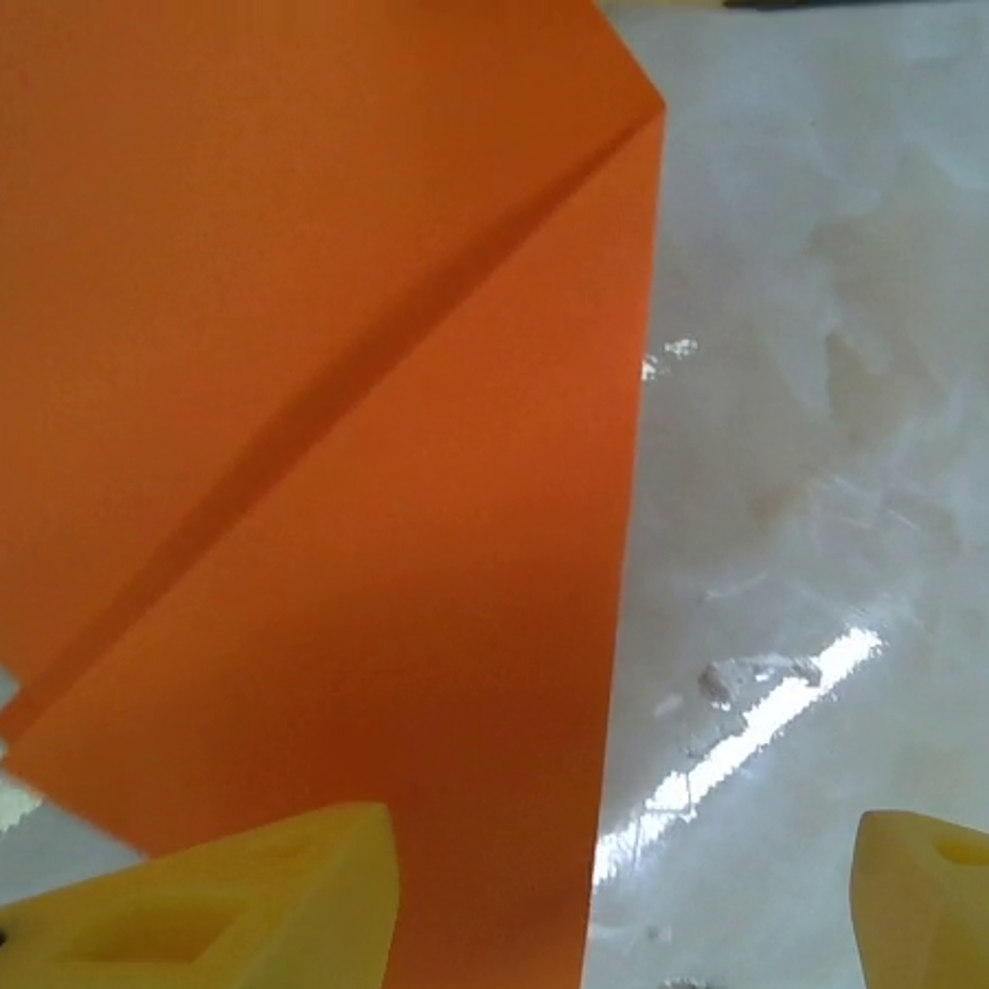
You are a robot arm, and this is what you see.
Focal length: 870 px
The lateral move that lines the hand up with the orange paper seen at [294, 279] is 1.9in to the left.
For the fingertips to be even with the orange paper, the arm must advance 2.4in.
